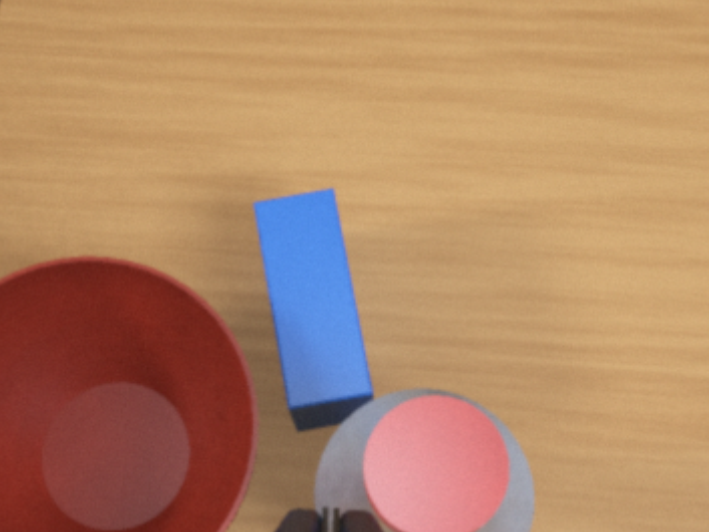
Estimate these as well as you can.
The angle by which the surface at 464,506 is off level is 0 degrees.
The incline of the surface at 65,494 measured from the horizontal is 1 degree.
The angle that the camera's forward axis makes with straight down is 20 degrees.
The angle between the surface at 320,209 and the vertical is 90 degrees.
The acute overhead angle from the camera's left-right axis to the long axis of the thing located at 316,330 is 79 degrees.
